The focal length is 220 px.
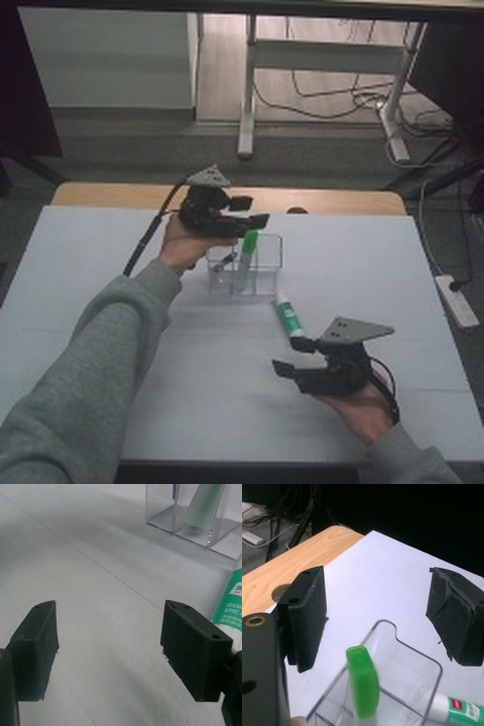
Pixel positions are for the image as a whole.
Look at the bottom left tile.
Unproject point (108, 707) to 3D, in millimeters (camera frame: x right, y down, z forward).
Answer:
(-8, 63, 136)

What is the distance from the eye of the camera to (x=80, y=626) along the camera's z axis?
0.580ft

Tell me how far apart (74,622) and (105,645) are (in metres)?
0.04

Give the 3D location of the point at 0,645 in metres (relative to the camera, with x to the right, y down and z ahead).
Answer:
(-0.099, 0.034, 0.169)

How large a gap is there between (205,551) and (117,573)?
0.09 metres

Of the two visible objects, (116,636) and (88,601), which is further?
(88,601)

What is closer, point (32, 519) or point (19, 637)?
point (19, 637)

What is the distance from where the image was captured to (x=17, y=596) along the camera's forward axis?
0.20 metres

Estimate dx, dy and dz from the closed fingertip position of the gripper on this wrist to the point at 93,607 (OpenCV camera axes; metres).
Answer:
(-0.017, -0.004, 0.077)

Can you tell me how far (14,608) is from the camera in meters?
0.20

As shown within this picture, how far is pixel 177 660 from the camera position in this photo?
9.3 cm

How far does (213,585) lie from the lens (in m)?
0.20

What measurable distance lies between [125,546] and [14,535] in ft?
0.52

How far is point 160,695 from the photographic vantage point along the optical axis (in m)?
0.14

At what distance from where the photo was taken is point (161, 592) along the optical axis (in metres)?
0.19

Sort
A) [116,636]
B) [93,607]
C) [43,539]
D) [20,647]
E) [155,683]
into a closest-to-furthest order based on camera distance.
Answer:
[20,647] → [155,683] → [116,636] → [93,607] → [43,539]

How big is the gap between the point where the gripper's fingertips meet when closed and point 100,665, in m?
0.06

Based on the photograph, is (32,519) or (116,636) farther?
(32,519)

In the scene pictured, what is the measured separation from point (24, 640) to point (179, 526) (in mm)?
215

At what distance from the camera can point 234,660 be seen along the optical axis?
73 millimetres

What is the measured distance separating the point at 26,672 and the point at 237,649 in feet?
0.37

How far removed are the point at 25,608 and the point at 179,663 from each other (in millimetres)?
153

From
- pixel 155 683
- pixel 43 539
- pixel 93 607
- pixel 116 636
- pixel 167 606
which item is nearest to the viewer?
pixel 167 606

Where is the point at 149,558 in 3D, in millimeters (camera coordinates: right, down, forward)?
(28, -46, 225)

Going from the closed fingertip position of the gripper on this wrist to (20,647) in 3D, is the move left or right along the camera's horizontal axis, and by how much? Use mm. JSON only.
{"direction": "left", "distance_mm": 24}

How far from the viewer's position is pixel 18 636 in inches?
2.57

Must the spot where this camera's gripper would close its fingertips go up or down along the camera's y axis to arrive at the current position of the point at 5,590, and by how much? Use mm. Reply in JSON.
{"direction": "up", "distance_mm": 21}
